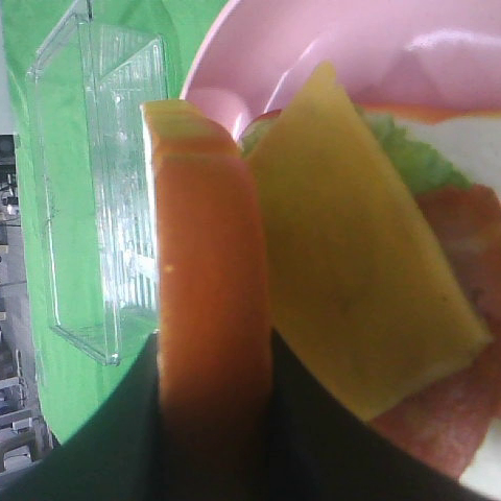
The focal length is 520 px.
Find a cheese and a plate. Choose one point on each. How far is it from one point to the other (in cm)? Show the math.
Cheese: pixel (371, 307), depth ≈ 13.3 cm
Plate: pixel (460, 54), depth ≈ 13.5 cm
Difference across the image ≈ 6.9 cm
Depth difference = 13.5 - 13.3 = 0.2 cm
Distance = √(difference across the image² + depth difference²) = √(6.9² + 0.2²) = 6.9 cm
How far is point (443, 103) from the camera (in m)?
0.14
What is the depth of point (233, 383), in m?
0.08
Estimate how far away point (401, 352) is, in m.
0.13
